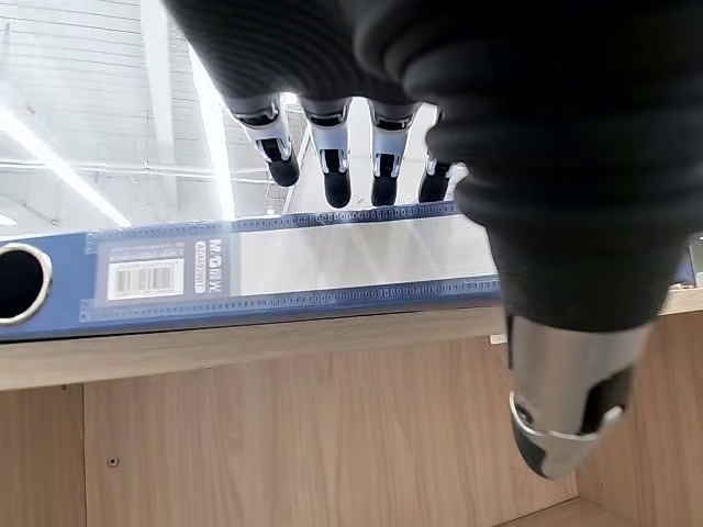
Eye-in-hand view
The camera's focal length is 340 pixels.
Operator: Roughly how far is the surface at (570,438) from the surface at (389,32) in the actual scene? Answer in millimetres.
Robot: approx. 86 millimetres
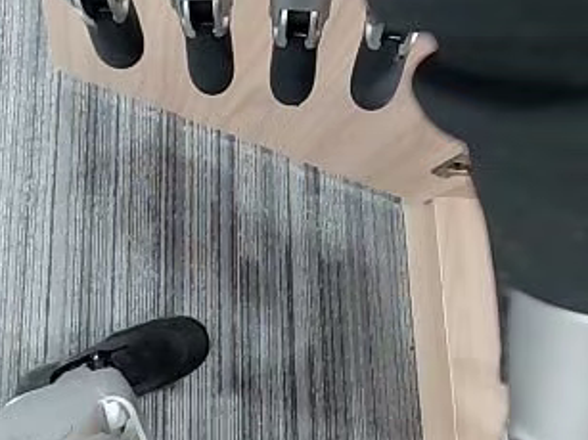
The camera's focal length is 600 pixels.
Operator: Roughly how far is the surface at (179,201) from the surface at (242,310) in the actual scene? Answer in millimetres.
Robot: approx. 136 millimetres
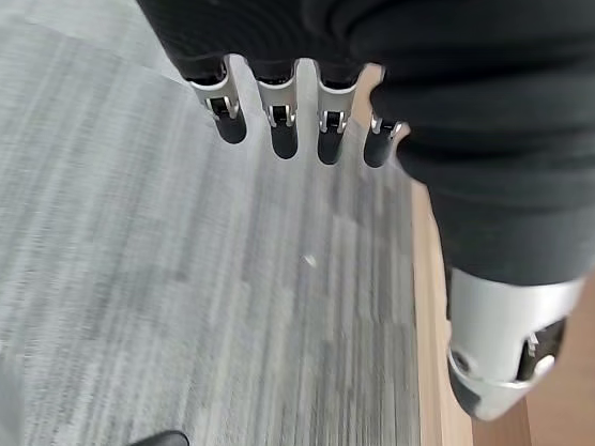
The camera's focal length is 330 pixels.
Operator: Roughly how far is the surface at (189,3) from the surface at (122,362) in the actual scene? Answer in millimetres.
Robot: approx. 612 millimetres
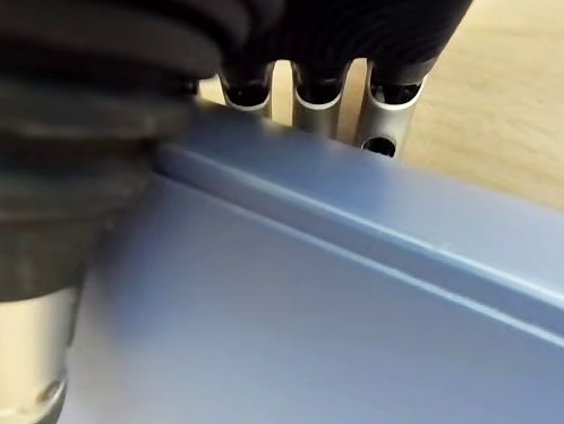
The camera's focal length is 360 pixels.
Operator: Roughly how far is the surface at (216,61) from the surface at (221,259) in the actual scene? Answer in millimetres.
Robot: approx. 39 millimetres
